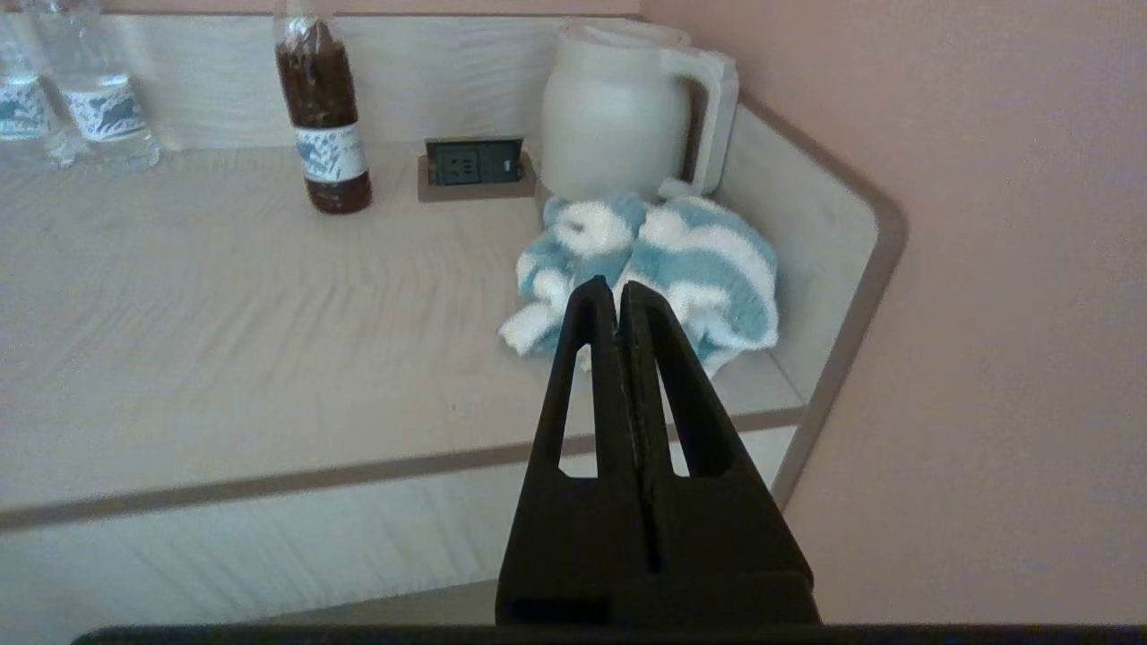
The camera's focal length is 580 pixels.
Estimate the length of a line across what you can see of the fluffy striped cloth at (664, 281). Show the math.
Real size: about 19.9 cm
Opposite edges: (517, 265), (774, 294)
Size in the image = sqrt((774 - 517)^2 + (294 - 265)^2) = 259 px
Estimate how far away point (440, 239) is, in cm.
56.9
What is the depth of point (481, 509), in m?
0.407
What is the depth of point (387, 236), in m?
0.571
